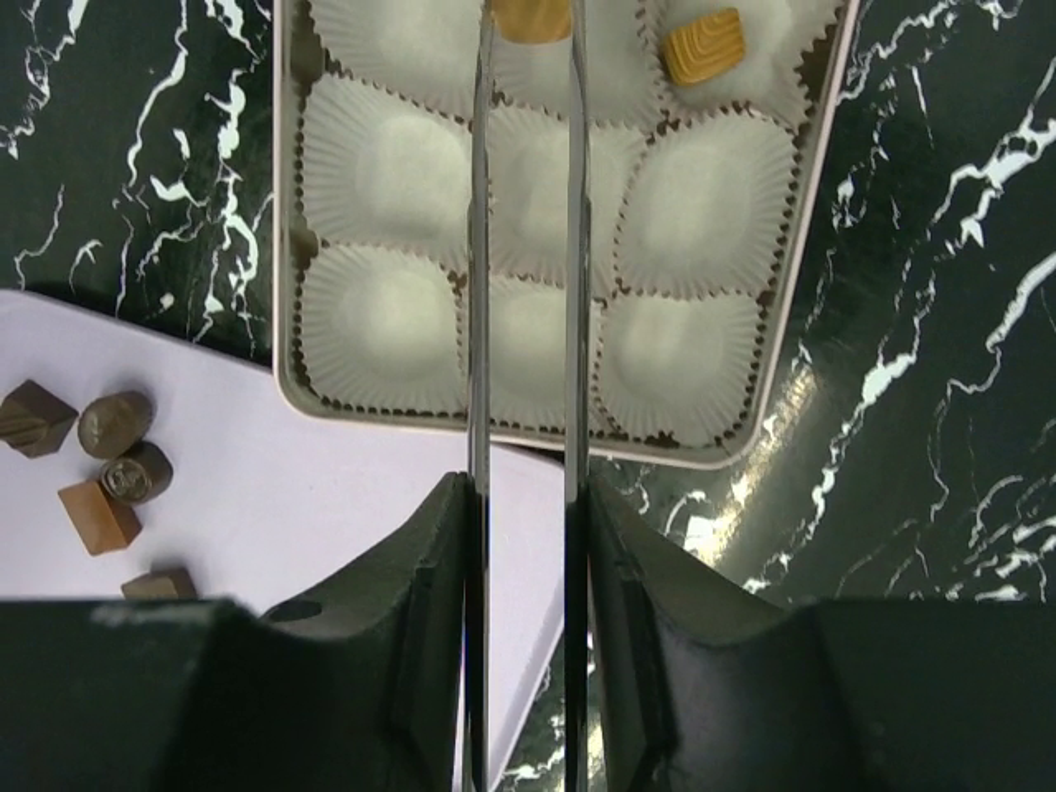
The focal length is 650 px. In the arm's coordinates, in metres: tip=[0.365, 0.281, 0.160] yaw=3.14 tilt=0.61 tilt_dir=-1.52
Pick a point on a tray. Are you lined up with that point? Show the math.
Tray: pixel (281, 495)
Going straight down, the gripper lands at: (542, 369)
Offset right in the image ≈ -0.127 m
Offset up in the image ≈ -0.065 m
Image right, in the arm's axes = (cos(yaw), sin(yaw)) = (cos(3.14), sin(3.14)) = (-1.000, 0.002)
Image up, in the arm's axes = (-sin(yaw), cos(yaw)) = (-0.002, -1.000)
Move = offset right * image right + offset up * image up = -0.127 * (-1.000, 0.002) + (-0.065) * (-0.002, -1.000) = (0.127, 0.065) m
Goal = tip + move = (0.365, 0.281) + (0.127, 0.065) = (0.492, 0.346) m
Length of the move = sqrt(0.127^2 + 0.065^2) = 0.143 m
Lined up (within 0.02 m)? 0.143 >= 0.02, so no
